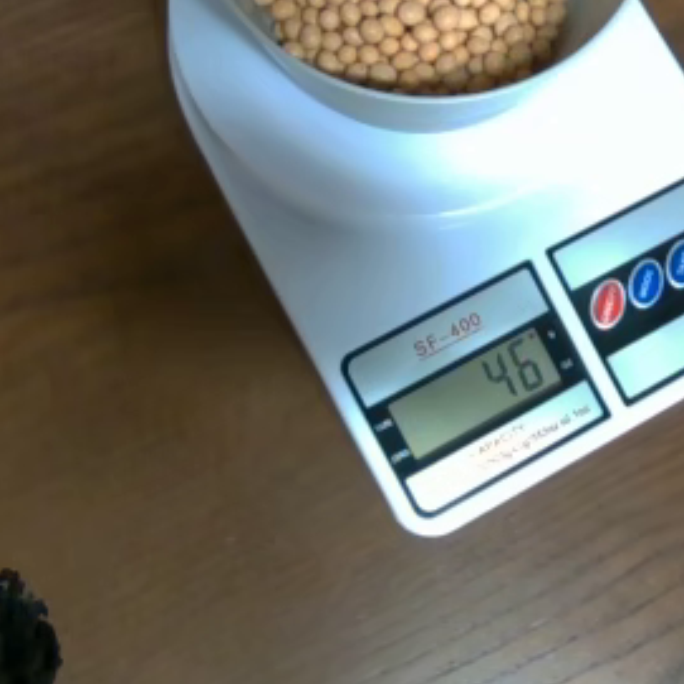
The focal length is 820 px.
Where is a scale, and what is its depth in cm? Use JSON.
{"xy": [528, 271], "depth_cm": 25.6}
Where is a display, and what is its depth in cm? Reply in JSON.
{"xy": [513, 374], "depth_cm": 25.4}
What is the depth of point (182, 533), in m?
0.255
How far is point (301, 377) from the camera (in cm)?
26.6
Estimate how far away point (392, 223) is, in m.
0.245
